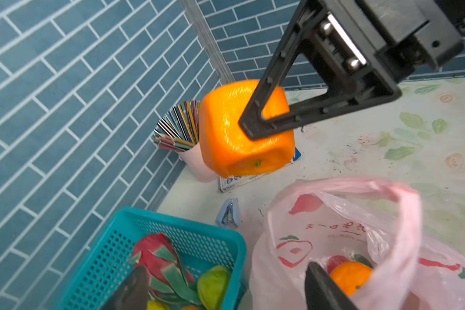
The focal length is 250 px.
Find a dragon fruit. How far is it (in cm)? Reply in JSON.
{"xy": [171, 281], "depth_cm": 42.6}
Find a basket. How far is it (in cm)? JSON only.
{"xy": [208, 246], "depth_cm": 44.2}
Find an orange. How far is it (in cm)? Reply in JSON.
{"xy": [233, 154], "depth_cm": 15.2}
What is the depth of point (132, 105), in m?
0.644
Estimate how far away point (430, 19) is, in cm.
9.7
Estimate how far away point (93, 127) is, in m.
0.572
